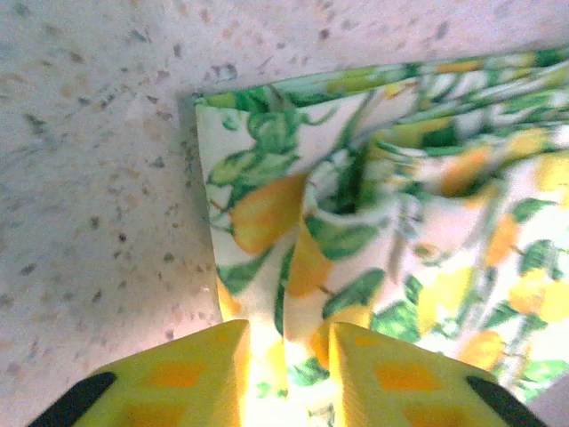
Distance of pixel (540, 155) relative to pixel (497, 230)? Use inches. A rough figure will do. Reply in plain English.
roughly 1 in

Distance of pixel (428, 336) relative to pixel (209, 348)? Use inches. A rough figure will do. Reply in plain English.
roughly 3 in

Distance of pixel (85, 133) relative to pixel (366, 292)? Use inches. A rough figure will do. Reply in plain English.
roughly 3 in

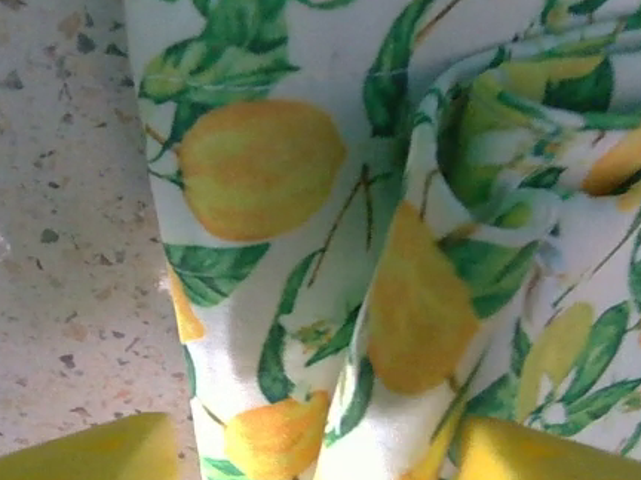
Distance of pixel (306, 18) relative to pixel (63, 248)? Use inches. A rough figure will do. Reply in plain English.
roughly 2 in

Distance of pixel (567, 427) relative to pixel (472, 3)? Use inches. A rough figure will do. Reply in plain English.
roughly 3 in

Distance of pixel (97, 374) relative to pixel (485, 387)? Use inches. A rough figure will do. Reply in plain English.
roughly 3 in

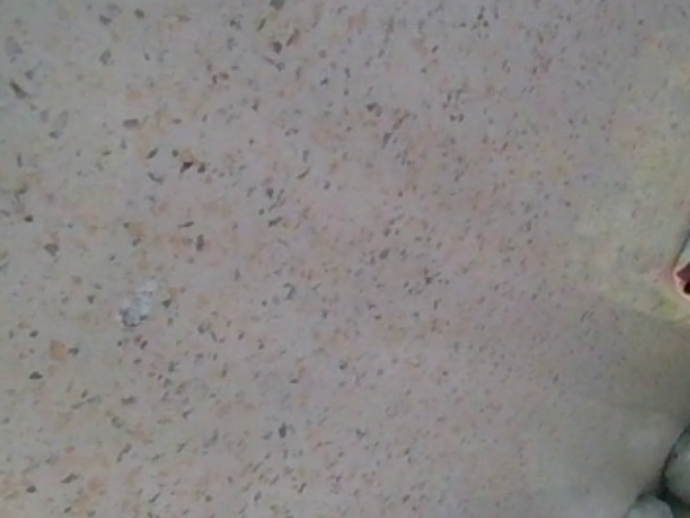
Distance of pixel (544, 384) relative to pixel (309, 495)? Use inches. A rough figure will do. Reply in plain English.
roughly 6 in

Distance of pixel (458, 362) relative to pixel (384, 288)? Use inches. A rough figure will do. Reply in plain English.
roughly 3 in

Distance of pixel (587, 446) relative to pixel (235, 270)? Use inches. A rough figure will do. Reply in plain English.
roughly 13 in

